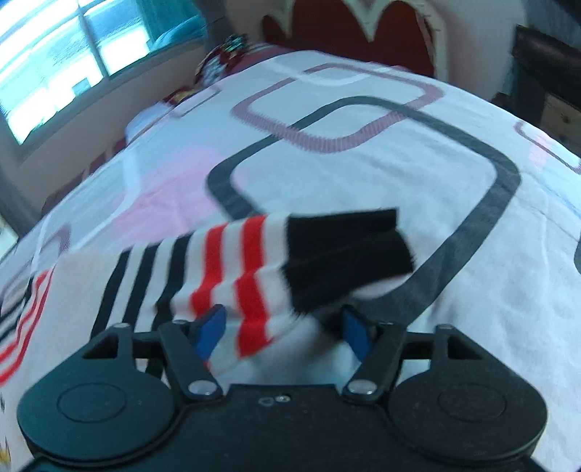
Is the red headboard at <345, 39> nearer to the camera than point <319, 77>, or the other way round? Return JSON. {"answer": "point <319, 77>"}
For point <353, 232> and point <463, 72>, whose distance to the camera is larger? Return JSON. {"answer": "point <463, 72>"}
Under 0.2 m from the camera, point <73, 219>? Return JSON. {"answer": false}
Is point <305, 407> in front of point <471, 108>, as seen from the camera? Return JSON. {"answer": true}
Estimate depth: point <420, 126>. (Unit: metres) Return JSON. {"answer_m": 0.249}
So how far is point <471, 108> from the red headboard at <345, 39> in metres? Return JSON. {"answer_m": 1.182}
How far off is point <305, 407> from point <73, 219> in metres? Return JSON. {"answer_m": 0.468}
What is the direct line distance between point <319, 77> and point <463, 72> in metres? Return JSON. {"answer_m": 0.794}
